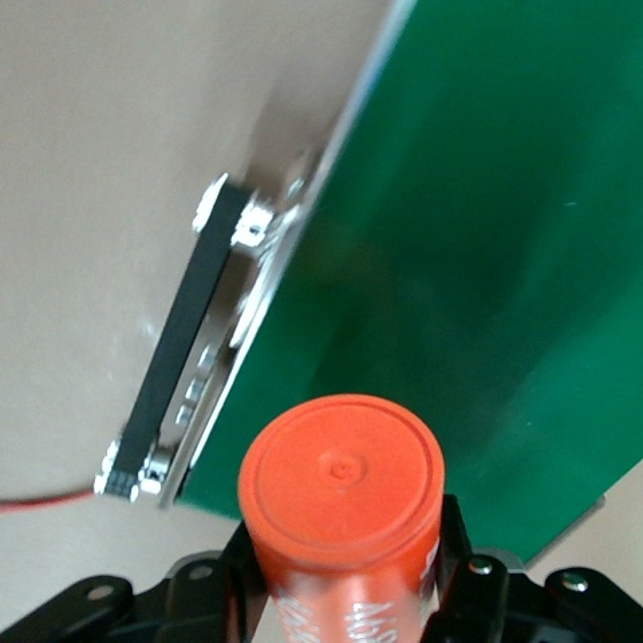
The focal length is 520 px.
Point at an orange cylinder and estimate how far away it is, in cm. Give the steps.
Location: (340, 478)
Opposite edges: (245, 519), (440, 519)
Size in pixels = 440 - 245 = 195 px
Physical size: about 4.1 cm
Distance from the camera = focal length * physical size / size in pixels = 520 * 4.1 / 195 = 10.9 cm
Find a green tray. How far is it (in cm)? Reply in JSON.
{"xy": [559, 237], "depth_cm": 14.0}
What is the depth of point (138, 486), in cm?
19.1
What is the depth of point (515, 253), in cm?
14.2
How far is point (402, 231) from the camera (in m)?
0.14
